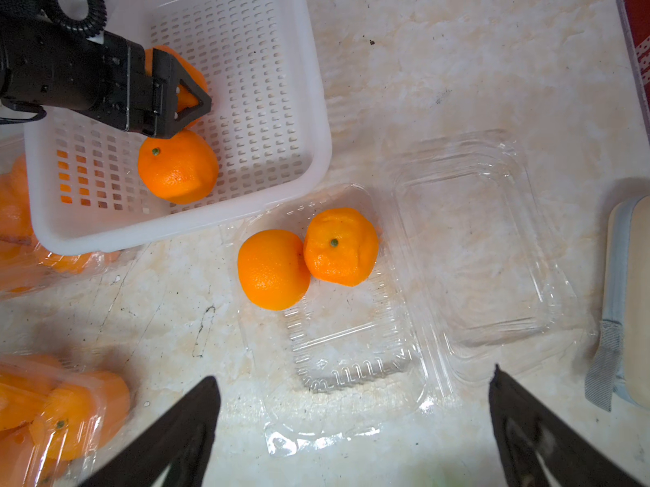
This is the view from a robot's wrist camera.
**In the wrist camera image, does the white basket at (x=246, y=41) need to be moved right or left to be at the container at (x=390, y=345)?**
right

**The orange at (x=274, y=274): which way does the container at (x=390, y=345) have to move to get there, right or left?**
left

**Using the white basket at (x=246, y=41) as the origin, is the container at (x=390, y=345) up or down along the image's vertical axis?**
down

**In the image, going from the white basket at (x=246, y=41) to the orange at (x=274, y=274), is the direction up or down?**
down

